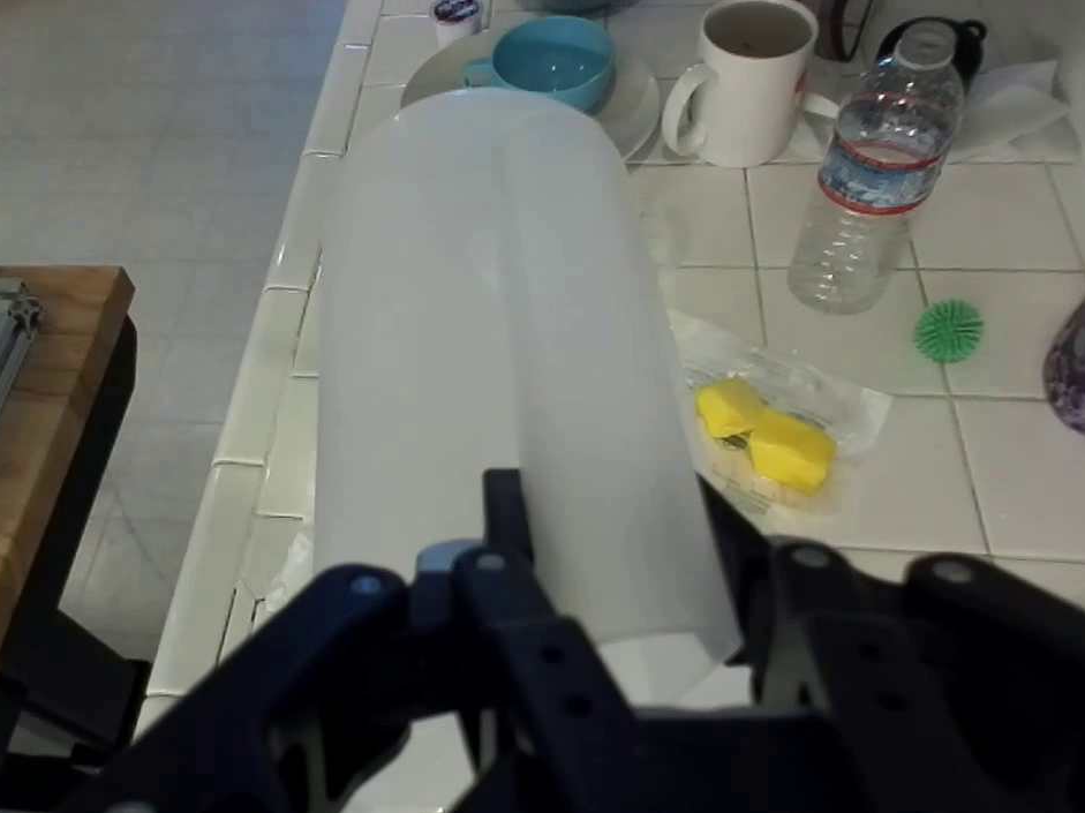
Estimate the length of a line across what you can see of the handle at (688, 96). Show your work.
Real size ≈ 6.8 cm
Edge pixels: (678, 154), (695, 64)
Size in pixels = √((695 - 678)² + (154 - 64)²) = 92 px
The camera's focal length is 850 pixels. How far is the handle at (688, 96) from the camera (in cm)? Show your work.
Distance from the camera = focal length · real size / size in pixels = 850 · 6.8 / 92 = 62.8 cm
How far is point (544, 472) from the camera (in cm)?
15.2
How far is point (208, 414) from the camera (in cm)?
182.7
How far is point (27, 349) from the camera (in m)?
0.660
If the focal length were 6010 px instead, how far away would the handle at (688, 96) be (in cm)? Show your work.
Distance from the camera = focal length · real size / size in pixels = 6010 · 6.8 / 92 = 444.2 cm
